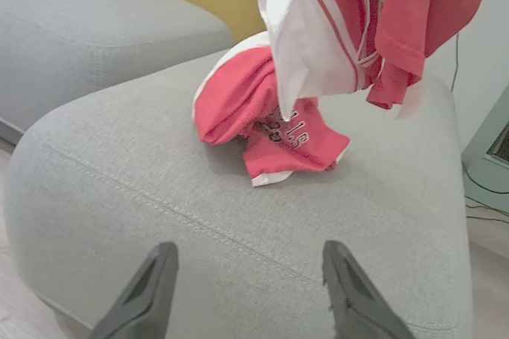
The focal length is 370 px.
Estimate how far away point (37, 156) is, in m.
0.398
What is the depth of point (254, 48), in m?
0.387
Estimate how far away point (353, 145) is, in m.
0.481
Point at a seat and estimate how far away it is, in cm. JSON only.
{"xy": [233, 198], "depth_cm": 36.1}
